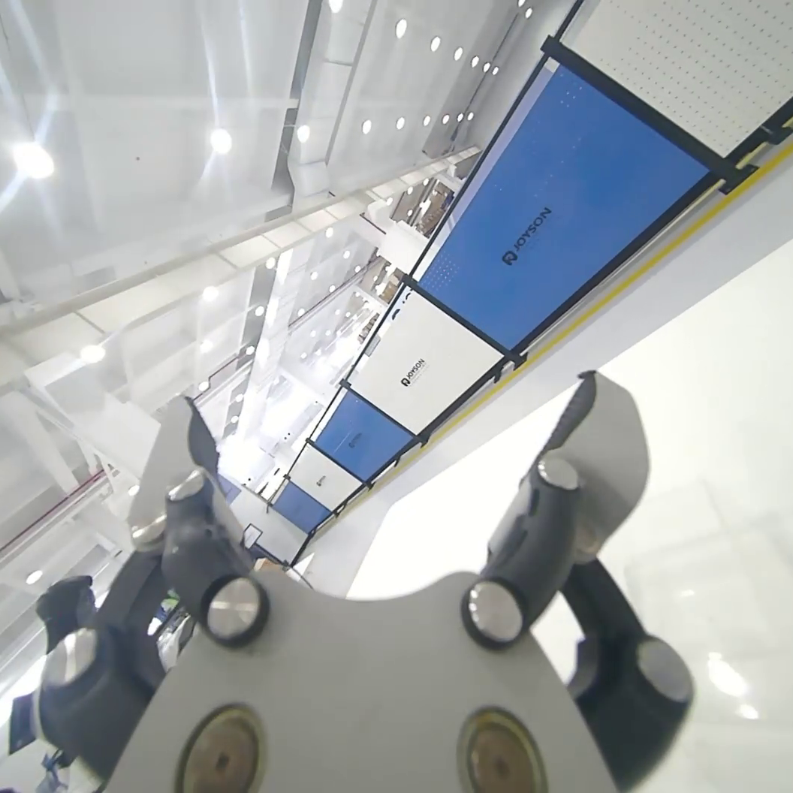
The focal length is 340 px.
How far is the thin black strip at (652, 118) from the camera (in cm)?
147.5
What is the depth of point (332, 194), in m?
5.068
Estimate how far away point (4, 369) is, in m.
3.023
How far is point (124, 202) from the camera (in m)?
2.916
